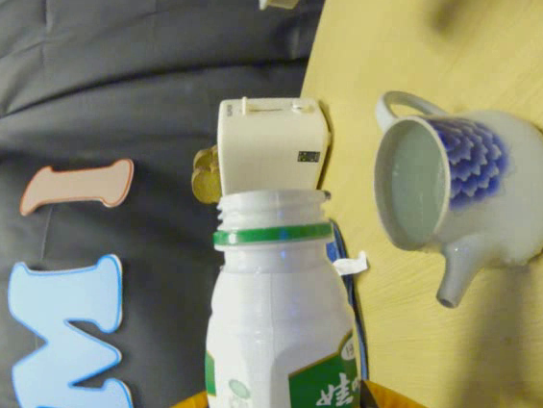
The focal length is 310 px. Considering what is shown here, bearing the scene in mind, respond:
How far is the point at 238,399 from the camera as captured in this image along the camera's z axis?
80mm

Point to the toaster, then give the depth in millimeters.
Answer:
[270, 144], 445 millimeters

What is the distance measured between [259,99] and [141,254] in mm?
383

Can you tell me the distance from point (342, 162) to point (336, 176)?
3.2 cm

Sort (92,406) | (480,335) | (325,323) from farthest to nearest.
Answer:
(92,406)
(480,335)
(325,323)

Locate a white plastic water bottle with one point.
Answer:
(283, 355)

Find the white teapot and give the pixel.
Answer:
(473, 189)

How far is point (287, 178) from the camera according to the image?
1.644ft

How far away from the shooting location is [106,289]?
1.649ft

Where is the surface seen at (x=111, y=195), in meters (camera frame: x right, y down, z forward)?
(-0.357, -0.034, 0.627)

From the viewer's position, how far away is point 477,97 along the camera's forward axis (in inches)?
6.25

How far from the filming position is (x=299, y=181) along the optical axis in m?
0.51

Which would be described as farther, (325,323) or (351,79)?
(351,79)

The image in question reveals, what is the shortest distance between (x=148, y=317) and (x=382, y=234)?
42.8cm

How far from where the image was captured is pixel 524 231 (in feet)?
0.31

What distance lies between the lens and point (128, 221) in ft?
1.93

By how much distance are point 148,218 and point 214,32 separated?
0.45 metres

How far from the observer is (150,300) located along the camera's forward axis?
0.50m

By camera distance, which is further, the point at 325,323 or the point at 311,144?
the point at 311,144

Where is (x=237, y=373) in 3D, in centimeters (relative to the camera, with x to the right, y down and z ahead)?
(-1.1, 5.9, 8.1)
